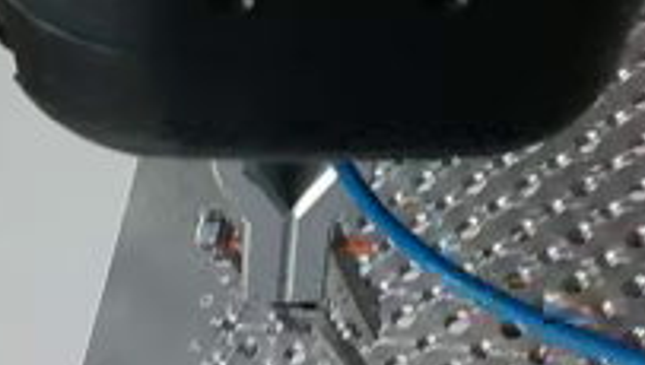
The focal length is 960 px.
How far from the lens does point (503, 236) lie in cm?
38.1

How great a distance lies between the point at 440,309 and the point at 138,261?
132mm

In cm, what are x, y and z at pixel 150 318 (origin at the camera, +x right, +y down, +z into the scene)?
(-7.2, 5.7, 39.9)

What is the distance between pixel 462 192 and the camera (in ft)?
1.295

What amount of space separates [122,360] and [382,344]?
10.9 cm

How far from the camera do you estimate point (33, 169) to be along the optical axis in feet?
4.519

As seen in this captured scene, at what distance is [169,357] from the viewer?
38.9cm

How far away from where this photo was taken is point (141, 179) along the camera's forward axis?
436 millimetres

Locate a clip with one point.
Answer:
[290, 271]

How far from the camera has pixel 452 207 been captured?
0.392m

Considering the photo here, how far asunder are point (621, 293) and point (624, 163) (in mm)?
54

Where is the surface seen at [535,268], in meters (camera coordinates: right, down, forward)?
(0.079, 0.032, 0.372)

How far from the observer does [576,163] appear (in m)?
0.389

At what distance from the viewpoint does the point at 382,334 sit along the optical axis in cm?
37.2
